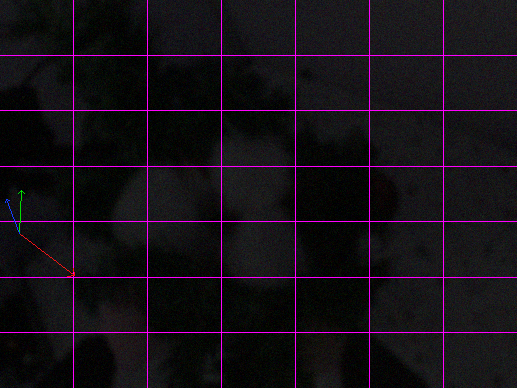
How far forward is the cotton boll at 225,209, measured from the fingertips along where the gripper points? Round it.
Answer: About 0.07 m, forward only.
